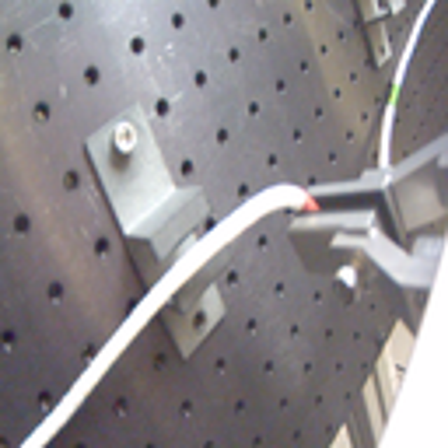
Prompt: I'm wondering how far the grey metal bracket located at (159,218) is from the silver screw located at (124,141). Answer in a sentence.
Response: Between the silver screw located at (124,141) and the grey metal bracket located at (159,218), the distance is 1.2 inches.

